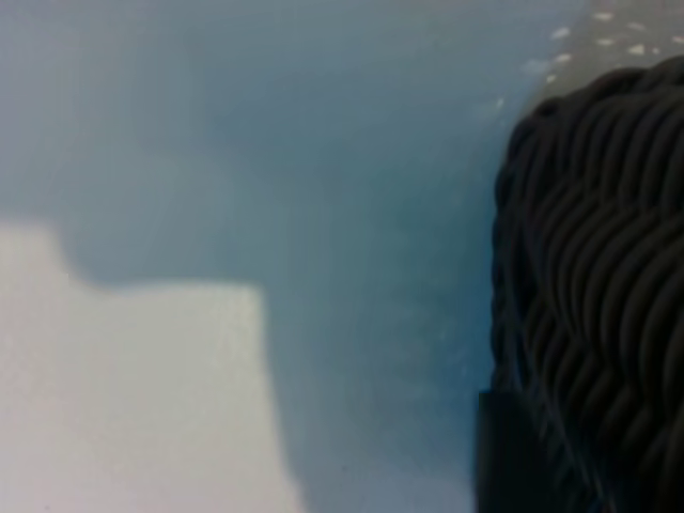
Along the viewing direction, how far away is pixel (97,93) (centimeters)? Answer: 10.4
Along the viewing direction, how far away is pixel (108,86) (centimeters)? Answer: 10.4
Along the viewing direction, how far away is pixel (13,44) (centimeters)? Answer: 10.0
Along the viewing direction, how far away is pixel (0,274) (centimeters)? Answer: 11.1
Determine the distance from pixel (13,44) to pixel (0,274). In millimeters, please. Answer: 44
